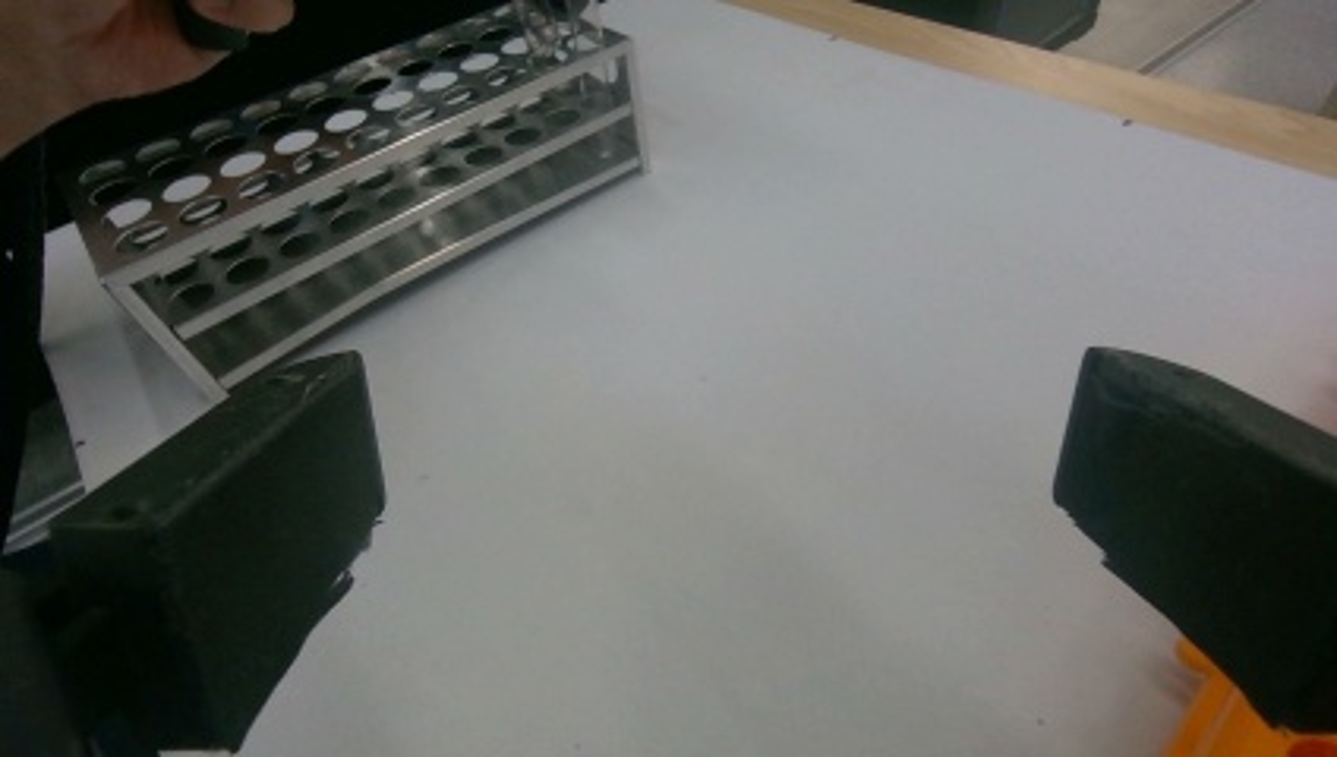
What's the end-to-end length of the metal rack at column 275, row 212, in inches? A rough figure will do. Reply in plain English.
The object referred to as the metal rack at column 275, row 212 is roughly 10 in long.
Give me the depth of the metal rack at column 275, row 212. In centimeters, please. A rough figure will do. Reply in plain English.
From where the picture was taken, the metal rack at column 275, row 212 is about 27 cm away.
